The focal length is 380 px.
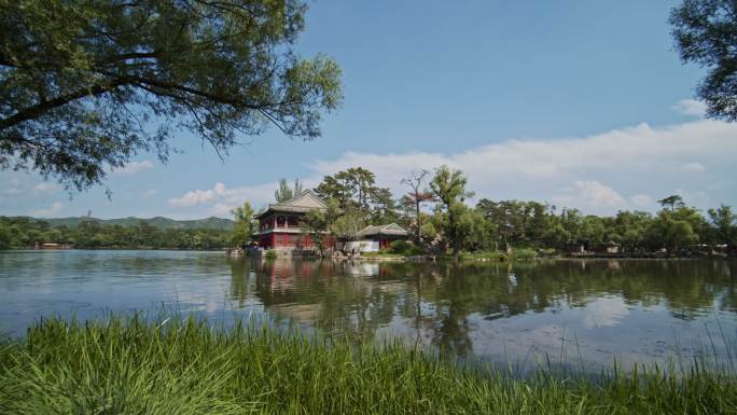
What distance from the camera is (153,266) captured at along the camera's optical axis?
80.4 feet

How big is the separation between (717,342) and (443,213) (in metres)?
25.8

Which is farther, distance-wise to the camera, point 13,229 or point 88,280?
point 13,229

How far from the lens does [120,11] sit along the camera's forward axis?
4.79 m

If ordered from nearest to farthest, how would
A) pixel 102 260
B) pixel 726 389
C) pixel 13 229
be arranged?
pixel 726 389 → pixel 102 260 → pixel 13 229

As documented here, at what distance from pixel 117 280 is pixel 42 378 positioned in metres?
16.0

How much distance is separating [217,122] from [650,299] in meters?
13.1

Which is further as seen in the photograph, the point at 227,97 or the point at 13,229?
the point at 13,229

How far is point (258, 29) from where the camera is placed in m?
4.86

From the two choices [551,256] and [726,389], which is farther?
[551,256]

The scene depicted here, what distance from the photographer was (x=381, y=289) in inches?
537

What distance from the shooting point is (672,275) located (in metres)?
19.6

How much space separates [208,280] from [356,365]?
1429cm

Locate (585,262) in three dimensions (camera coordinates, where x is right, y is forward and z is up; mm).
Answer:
(18303, 32344, -4632)

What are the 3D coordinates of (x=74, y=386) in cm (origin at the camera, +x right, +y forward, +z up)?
(-173, 226, -105)

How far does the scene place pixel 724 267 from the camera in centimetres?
2514

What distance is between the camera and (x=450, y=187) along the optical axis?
32.3 meters

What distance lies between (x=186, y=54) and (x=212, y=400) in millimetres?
4178

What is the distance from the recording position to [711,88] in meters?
7.77

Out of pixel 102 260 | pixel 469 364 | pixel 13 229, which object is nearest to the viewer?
pixel 469 364

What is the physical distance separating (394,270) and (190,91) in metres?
19.1

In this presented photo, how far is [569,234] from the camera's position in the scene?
41469 millimetres

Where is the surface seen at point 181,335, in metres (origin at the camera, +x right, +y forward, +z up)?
(-2.02, 4.15, -1.39)
